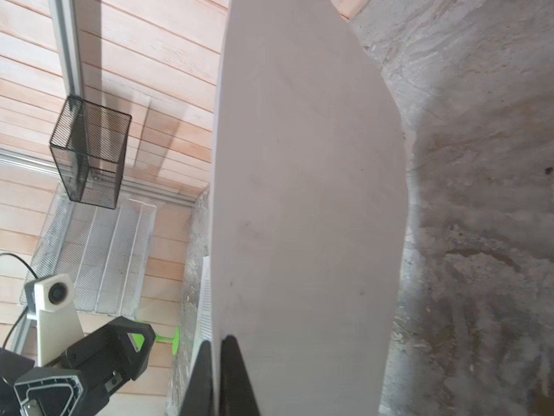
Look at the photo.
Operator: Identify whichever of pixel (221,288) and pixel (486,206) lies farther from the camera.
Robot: Looking at pixel (221,288) and pixel (486,206), the one further back is pixel (486,206).
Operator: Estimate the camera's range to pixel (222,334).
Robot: Pixel (222,334) appears at a camera distance of 8.6 cm.
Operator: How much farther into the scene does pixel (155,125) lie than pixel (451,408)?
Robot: Along the optical axis, pixel (155,125) lies beyond pixel (451,408) by 43.6 cm.
